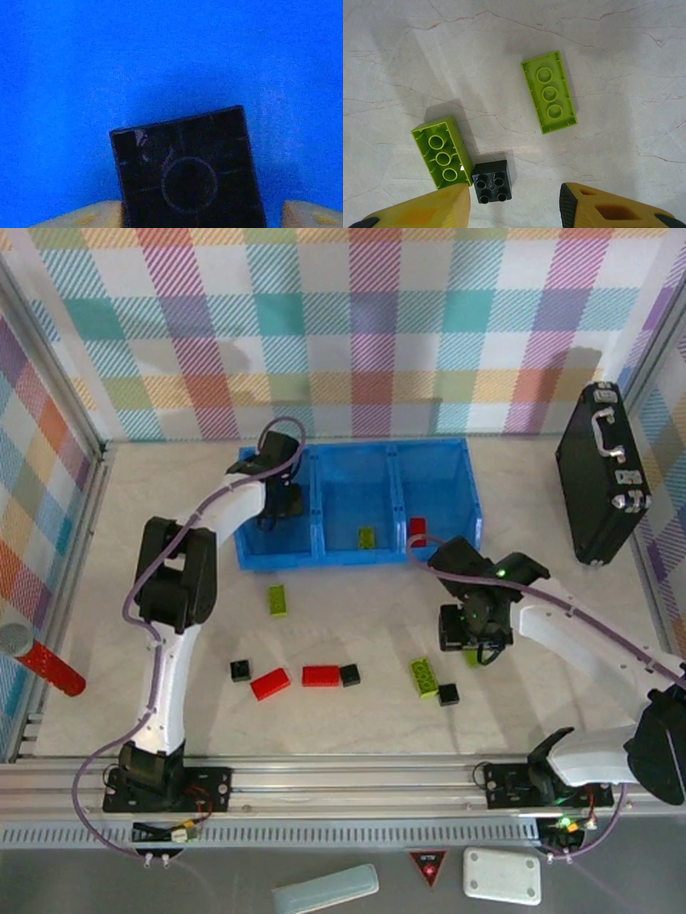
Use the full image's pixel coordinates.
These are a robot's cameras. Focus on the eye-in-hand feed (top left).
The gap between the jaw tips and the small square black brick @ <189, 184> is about 10 mm.
